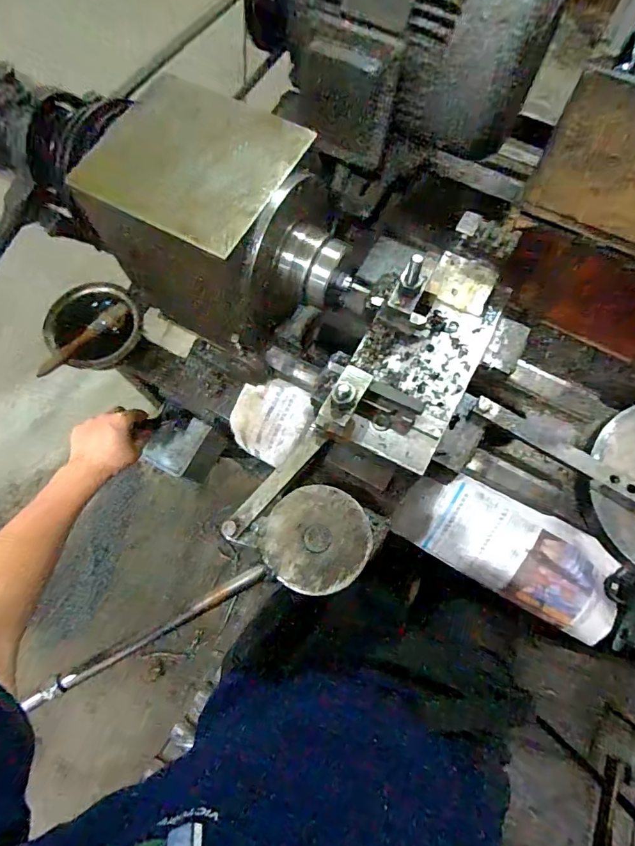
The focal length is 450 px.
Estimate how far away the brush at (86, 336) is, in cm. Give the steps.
Edges: (36, 376), (128, 309)
Physical size across the line of sight ≈ 15.8 cm
Apparent size = √((128 − 36)² + (376 − 309)²) = 114 px
Depth = focal length × physical size ÷ apparent size = 450 × 15.8 ÷ 114 = 62.4 cm
